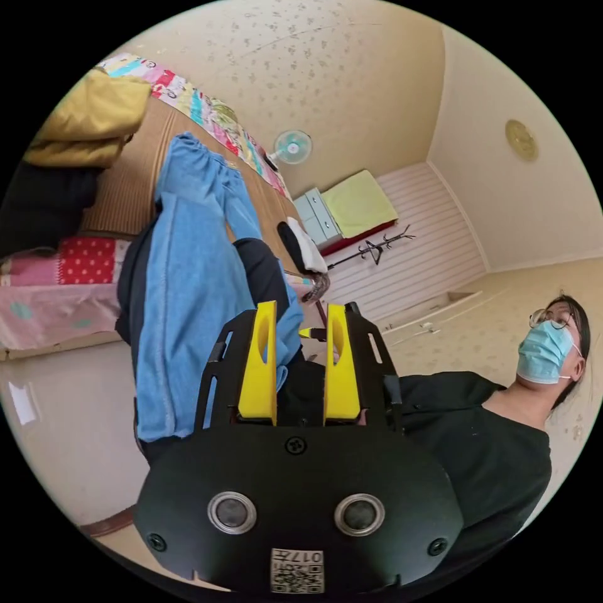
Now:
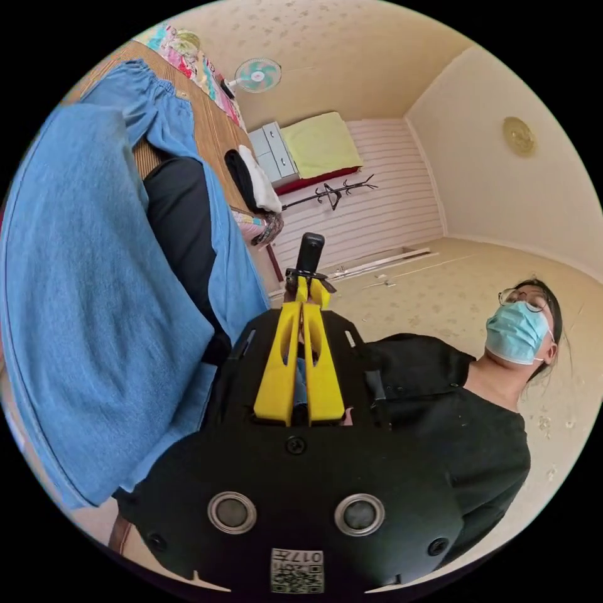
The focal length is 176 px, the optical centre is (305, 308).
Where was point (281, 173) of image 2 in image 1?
[326, 235]
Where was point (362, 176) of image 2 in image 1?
[399, 228]
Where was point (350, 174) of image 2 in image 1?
[388, 228]
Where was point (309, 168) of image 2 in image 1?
[351, 227]
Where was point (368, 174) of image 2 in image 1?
[405, 225]
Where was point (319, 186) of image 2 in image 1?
[361, 243]
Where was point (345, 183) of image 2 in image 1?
[385, 237]
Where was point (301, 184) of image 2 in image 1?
[344, 244]
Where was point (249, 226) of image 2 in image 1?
[300, 285]
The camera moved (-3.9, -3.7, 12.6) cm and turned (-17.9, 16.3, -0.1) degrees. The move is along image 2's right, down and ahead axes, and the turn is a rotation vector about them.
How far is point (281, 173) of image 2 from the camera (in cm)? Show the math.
Match in image 1: (326, 235)
Lens distortion: too large to triangulate
Depth ≈ 245.3 cm
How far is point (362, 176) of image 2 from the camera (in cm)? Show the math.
Match in image 1: (399, 228)
Lens distortion: too large to triangulate
Depth ≈ 286.2 cm
